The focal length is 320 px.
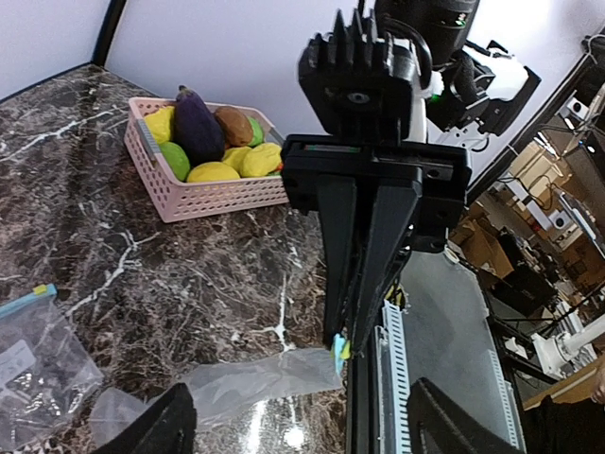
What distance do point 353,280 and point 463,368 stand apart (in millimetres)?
595

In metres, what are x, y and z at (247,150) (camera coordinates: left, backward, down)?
(0.081, -0.543, -0.133)

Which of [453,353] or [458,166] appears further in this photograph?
[453,353]

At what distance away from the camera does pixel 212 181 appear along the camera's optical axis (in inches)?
17.41

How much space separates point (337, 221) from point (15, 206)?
39.8 centimetres

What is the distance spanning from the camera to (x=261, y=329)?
399 millimetres

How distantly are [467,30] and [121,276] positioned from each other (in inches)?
15.77

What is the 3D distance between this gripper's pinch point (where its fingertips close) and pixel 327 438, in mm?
313

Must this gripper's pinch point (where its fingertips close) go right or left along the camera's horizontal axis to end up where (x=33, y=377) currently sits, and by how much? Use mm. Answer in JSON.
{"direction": "left", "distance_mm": 242}

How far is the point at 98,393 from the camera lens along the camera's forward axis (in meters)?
0.239

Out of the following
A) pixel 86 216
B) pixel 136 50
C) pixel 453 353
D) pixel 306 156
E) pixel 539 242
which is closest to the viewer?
pixel 306 156

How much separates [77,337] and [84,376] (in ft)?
0.139

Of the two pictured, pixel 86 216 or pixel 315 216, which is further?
pixel 315 216

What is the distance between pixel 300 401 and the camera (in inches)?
13.84

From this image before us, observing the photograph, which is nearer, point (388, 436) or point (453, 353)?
point (388, 436)

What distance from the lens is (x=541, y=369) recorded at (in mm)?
723

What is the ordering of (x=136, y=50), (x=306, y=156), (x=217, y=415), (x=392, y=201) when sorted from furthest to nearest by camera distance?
(x=136, y=50)
(x=217, y=415)
(x=306, y=156)
(x=392, y=201)

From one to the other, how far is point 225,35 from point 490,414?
0.985 metres

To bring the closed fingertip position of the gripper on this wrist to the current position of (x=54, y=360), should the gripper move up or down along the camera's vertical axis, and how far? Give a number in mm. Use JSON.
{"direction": "down", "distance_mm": 72}

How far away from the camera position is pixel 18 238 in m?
0.280

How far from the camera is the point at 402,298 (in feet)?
2.011

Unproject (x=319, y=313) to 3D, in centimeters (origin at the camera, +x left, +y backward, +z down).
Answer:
(-3.7, -47.3, 12.7)

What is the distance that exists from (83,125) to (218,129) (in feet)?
0.803

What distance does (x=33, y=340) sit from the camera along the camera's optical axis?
23.0 centimetres

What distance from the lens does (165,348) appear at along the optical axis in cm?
31.2

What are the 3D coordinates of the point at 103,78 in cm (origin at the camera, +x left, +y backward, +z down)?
(42.2, -57.9, -33.2)

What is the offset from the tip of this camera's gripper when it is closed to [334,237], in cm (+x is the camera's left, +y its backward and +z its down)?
(-1.5, -5.4, -5.0)
